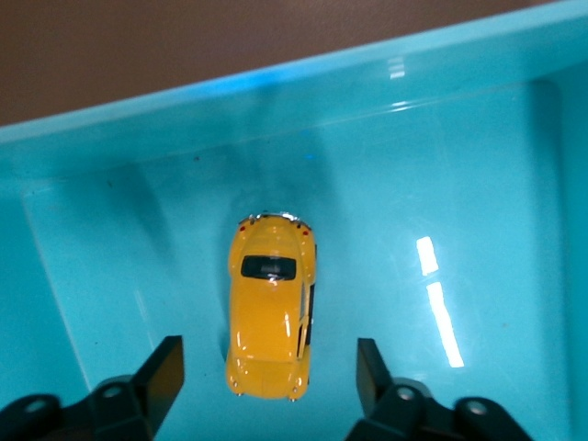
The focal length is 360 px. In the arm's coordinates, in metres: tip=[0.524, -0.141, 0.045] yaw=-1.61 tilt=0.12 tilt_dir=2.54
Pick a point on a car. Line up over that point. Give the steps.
Car: pixel (270, 308)
Where the gripper would land: (275, 336)
Error right in the picture ≈ -0.003 m
Error up in the picture ≈ 0.015 m
Picture right, in the arm's axes = (cos(yaw), sin(yaw)) = (cos(-1.61), sin(-1.61)) = (-0.039, -0.999)
Picture up, in the arm's axes = (-sin(yaw), cos(yaw)) = (0.999, -0.039)
Move = error right × picture right + error up × picture up = -0.003 × (-0.039, -0.999) + 0.015 × (0.999, -0.039) = (0.015, 0.002) m
Goal = tip + move = (0.524, -0.141) + (0.015, 0.002) = (0.539, -0.139) m
Length of the move = √(0.015² + 0.002²) = 0.015 m
Already lined up (within 0.02 m)? 0.015 < 0.02, so yes
